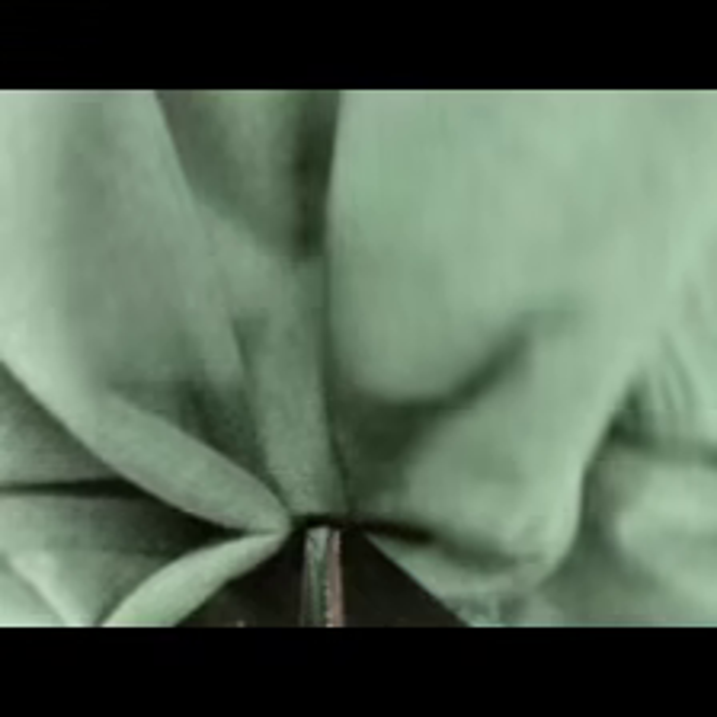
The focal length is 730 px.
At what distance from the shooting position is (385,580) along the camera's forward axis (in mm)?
151

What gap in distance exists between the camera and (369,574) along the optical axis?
155mm
